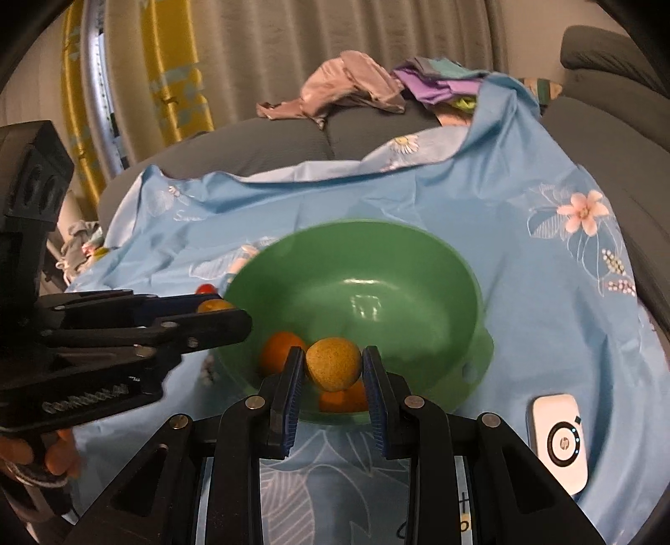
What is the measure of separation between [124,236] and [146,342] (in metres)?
0.76

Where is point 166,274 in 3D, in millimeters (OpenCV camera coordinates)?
(-264, -20, 344)

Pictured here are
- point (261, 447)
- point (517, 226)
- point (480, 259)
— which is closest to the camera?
point (261, 447)

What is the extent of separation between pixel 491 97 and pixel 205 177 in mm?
674

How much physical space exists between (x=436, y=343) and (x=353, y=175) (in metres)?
0.42

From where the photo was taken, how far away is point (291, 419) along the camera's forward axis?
0.256 ft

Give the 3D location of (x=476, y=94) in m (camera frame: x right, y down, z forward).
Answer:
(0.309, -0.417, 0.377)

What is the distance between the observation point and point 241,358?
0.18m

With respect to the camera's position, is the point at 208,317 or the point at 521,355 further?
the point at 521,355

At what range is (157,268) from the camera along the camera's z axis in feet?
1.22

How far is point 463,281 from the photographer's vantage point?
0.19m

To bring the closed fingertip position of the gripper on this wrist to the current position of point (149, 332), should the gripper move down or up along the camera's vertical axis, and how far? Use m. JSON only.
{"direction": "up", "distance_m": 0.019}

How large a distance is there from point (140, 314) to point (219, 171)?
0.50m

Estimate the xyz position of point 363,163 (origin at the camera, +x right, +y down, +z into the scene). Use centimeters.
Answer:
(6.1, -25.8, 49.2)

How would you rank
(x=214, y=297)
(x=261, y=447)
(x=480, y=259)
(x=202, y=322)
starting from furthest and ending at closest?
1. (x=480, y=259)
2. (x=214, y=297)
3. (x=202, y=322)
4. (x=261, y=447)

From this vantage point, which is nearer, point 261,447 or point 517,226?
point 261,447

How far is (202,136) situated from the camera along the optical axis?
0.56 meters

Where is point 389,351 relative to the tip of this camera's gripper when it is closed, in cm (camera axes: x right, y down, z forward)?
(5.0, 2.2, 10.0)

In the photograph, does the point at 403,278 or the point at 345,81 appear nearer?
the point at 403,278

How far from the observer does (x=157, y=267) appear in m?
0.37

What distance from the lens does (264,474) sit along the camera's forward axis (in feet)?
0.51

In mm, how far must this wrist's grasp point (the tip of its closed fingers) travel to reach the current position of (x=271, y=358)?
90

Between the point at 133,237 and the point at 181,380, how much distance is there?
0.52m

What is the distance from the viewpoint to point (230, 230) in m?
0.47

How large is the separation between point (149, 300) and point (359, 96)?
2.002 feet

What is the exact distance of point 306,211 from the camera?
1.519ft

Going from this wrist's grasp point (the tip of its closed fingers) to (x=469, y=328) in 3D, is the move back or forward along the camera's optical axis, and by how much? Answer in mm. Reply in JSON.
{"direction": "forward", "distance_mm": 28}
